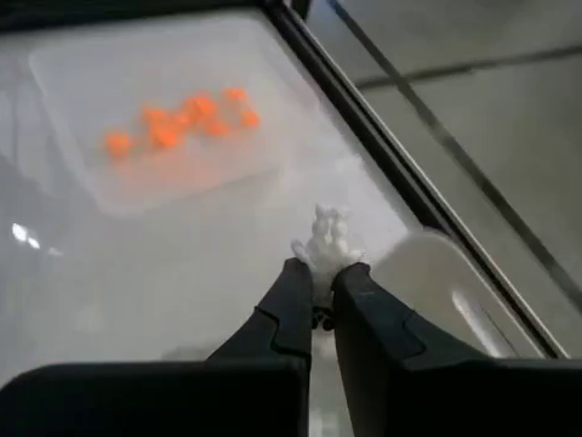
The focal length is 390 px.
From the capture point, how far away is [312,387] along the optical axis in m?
0.25

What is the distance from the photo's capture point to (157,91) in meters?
0.37

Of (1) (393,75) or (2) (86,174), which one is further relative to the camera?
(1) (393,75)

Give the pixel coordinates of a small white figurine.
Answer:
[329,237]

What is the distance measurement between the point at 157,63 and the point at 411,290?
1.045ft

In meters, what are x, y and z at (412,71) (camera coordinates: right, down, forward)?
(0.612, -0.739, 1.963)

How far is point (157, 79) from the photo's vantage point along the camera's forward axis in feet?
1.24

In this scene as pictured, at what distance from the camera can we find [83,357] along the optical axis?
9.55 inches

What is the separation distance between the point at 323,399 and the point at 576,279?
162.2 centimetres

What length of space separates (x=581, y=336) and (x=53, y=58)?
1.66m

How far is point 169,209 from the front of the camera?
30.8 centimetres

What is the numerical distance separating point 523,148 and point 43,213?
6.653 ft

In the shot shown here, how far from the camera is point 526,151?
6.012ft

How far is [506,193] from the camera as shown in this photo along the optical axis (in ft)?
5.41

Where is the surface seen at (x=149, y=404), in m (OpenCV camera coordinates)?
(-0.012, 0.016, 0.034)

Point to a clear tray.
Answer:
(158,128)

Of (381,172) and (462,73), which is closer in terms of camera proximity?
(381,172)

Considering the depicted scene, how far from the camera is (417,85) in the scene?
1916 mm

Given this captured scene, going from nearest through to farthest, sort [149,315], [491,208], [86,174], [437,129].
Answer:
[149,315]
[86,174]
[491,208]
[437,129]
